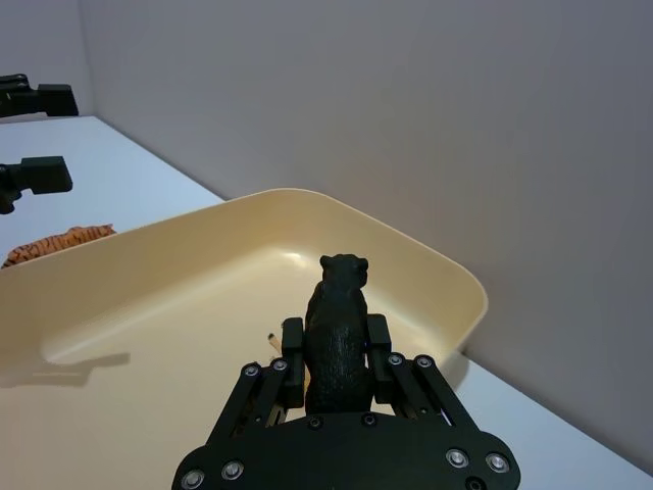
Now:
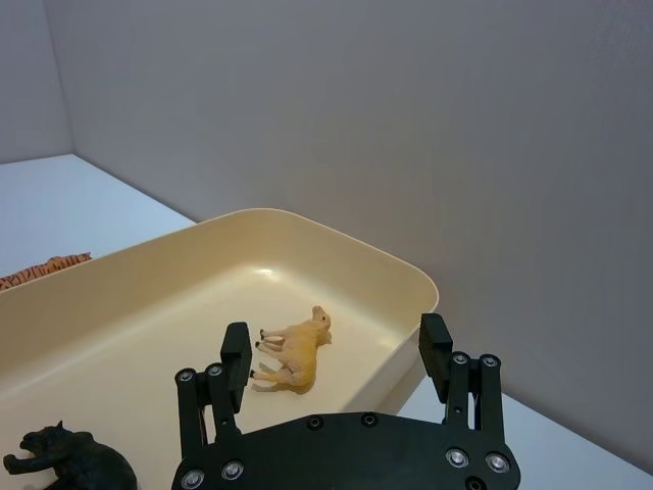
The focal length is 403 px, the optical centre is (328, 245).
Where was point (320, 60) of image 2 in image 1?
[374, 28]
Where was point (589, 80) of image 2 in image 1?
out of view
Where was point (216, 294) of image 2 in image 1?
[241, 277]
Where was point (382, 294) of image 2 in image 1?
[420, 291]
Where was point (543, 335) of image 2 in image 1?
[600, 351]
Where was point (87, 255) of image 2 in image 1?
[109, 227]
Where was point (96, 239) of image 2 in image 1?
[117, 209]
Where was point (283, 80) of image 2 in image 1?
[328, 48]
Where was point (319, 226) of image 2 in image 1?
[356, 212]
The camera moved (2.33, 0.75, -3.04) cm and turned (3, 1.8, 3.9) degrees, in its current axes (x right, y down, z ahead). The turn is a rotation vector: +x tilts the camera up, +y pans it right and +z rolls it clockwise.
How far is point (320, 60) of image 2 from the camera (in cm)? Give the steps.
In image 1: (374, 28)
Lens distortion: small
Corrected for the turn = (374, 28) rotated by (-3, -1.8, -3.9) degrees = (346, 53)
Disparity in x = 346 - 320 = 26 px
Pixels from centre = 346 - 328 = 18 px
Depth = (focal length * move right - pixels from centre * move ahead) / disparity = (403 * 2.33 - 18 * (-3.04)) / 26 = (938.99 - (-54.72)) / 26 = 993.71 / 26 = 38.2 cm
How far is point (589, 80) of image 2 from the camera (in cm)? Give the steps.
In image 1: out of view, so can't triangulate
Depth ≈ 26.4 cm
